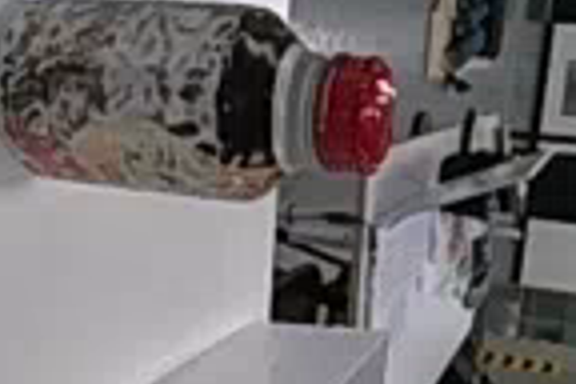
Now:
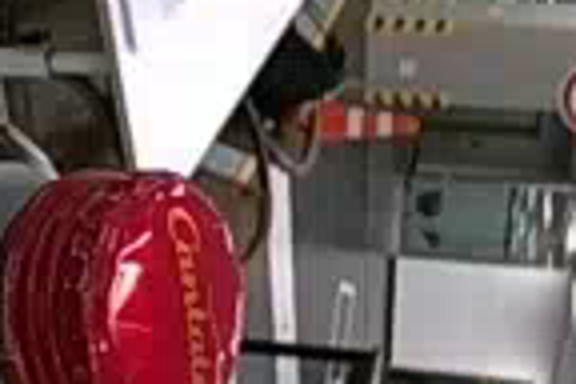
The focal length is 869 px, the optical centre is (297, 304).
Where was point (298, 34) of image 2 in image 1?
[456, 369]
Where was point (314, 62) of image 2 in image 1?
out of view
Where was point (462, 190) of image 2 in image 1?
out of view
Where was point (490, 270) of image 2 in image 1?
out of view
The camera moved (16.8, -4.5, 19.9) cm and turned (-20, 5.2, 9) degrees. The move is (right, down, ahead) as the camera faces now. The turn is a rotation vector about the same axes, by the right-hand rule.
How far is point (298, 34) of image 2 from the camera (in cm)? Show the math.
In image 1: (456, 369)
Lens distortion: small
Without the rotation = (456, 369) rotated by (20, -5.2, -9) degrees = (364, 41)
Parallax in x = 364 - 298 = 66 px
Pixels from centre = 364 - 297 = 67 px
Depth = (focal length * move right - pixels from centre * move ahead) / parallax = (869 * 16.8 - 67 * 19.9) / 66 = (14599.2 - 1333.3) / 66 = 13265.9 / 66 = 201.0 cm
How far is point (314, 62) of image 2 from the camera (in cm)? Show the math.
In image 1: out of view, so can't triangulate
Depth: about 200.2 cm
